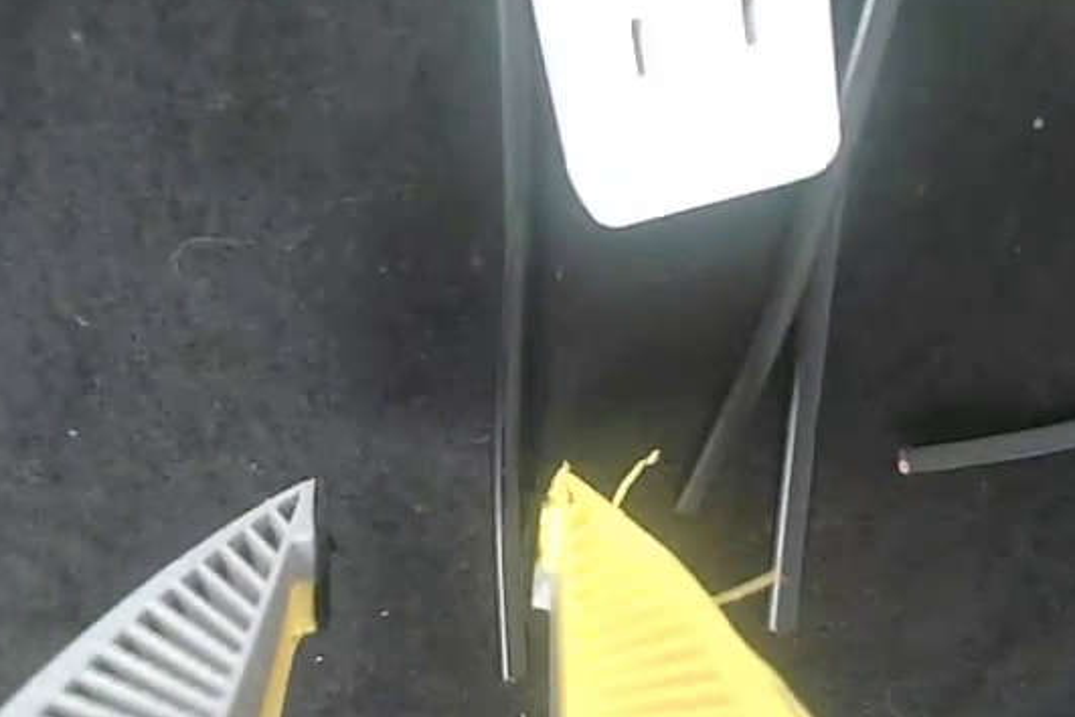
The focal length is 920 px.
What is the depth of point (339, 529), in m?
0.15
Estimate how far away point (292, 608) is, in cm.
11.2
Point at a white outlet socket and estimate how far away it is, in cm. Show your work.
Position in the image: (683, 19)
Edges: (544, 70), (833, 46)
Apparent size = √((833 − 544)² + (70 − 46)²) = 290 px
Actual size ≈ 3.1 cm
Distance = focal length × actual size / apparent size = 920 × 3.1 / 290 = 9.8 cm
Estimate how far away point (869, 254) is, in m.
0.13
